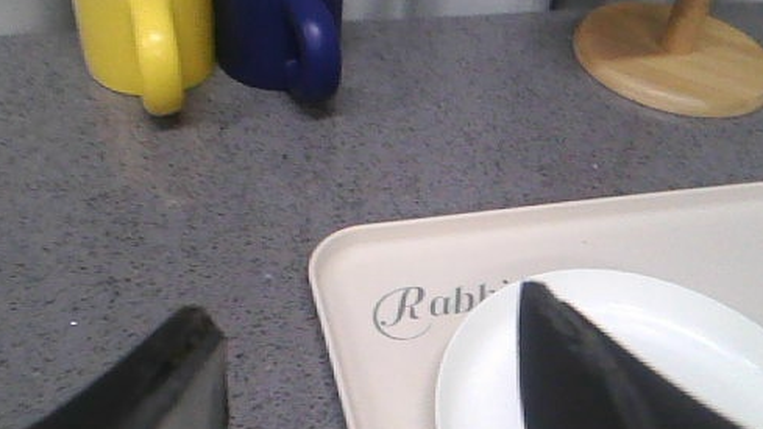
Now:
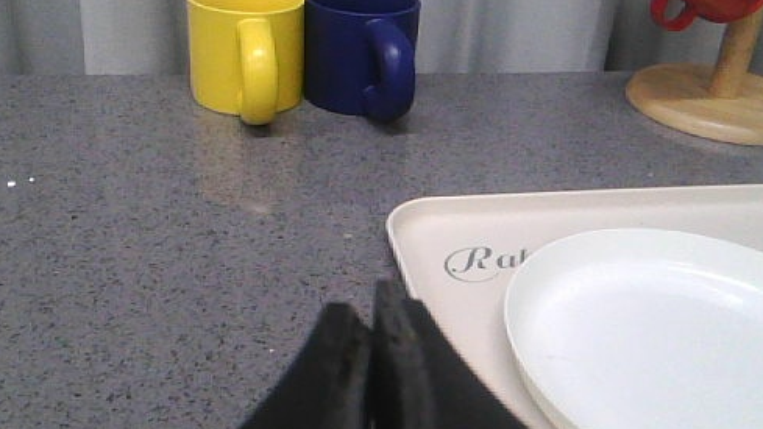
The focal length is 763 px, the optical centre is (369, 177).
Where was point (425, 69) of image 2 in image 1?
[355, 13]
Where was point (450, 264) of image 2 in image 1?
[378, 314]
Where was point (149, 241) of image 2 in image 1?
[38, 299]
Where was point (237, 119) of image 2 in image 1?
[140, 103]
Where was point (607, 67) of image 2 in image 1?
[555, 3]
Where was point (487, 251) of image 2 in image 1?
[420, 293]
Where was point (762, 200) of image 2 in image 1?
[709, 201]
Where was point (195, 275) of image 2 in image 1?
[93, 350]
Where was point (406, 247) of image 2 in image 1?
[329, 296]
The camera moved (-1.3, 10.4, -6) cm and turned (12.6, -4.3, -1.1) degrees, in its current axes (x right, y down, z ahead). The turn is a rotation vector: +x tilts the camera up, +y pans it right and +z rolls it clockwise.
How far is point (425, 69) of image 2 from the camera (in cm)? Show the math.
Same point in image 1: (355, 13)
Lens distortion: small
With the camera's turn undone = (355, 13) rotated by (-12.6, 4.3, 1.1) degrees = (414, 184)
Parallax in y = 184 - 69 = 115 px
Pixels from centre = 184 - 177 = 7 px
Depth = (focal length * move down - pixels from centre * move ahead) / parallax = (763 * 10.4 - 7 * (-6)) / 115 = (7935.2 - (-42)) / 115 = 7977.2 / 115 = 69.4 cm
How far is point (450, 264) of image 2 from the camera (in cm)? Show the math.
Same point in image 1: (378, 314)
Lens distortion: small
With the camera's turn undone = (378, 314) rotated by (-12.6, 4.3, 1.1) degrees = (434, 499)
Parallax in y = 499 - 264 = 235 px
Pixels from centre = 499 - 177 = 322 px
Depth = (focal length * move down - pixels from centre * move ahead) / parallax = (763 * 10.4 - 322 * (-6)) / 235 = (7935.2 - (-1932)) / 235 = 9867.2 / 235 = 42.0 cm
